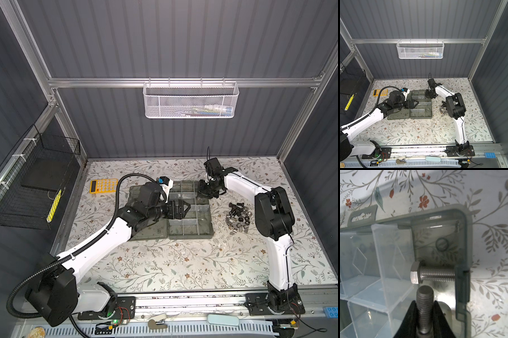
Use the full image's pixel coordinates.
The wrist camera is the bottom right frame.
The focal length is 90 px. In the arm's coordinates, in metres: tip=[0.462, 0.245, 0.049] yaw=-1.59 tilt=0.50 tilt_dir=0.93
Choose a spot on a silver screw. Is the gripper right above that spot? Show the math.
Silver screw: pixel (433, 273)
Spot straight below the gripper: (435, 287)
Offset right in the image ≈ 0.003 m
Offset up in the image ≈ 0.026 m
Image right, in the arm's axes = (cos(yaw), sin(yaw)) = (cos(-1.59), sin(-1.59)) = (-0.019, -1.000)
Image up, in the arm's axes = (-sin(yaw), cos(yaw)) = (1.000, -0.019)
Move = offset right × image right + offset up × image up = 0.003 × (-0.019, -1.000) + 0.026 × (1.000, -0.019) = (0.026, -0.003) m
Goal = tip + move = (0.462, 0.245) + (0.026, -0.003) = (0.488, 0.242) m
Distance to move = √(0.026² + (-0.003)²) = 0.026 m
Lined up (within 0.02 m)? 0.026 ≥ 0.02, so no
